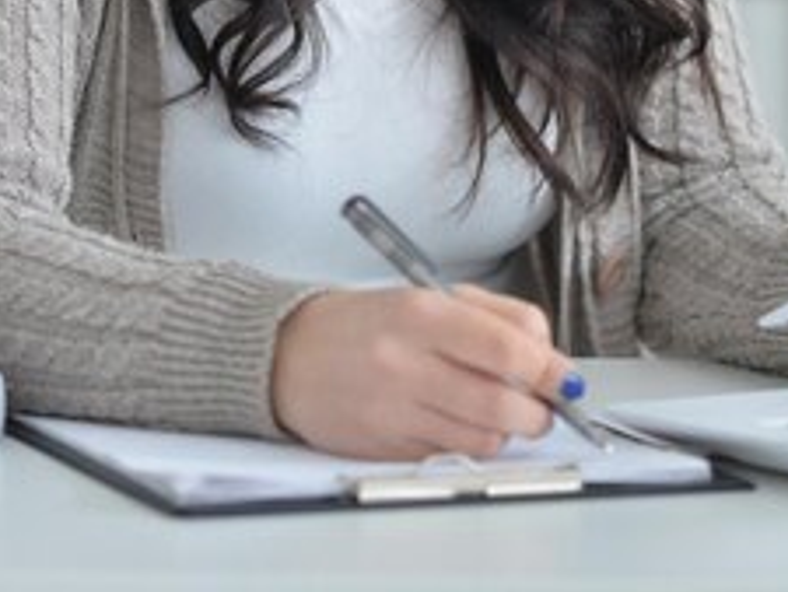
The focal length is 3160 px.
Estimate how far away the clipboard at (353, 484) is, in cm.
115.9
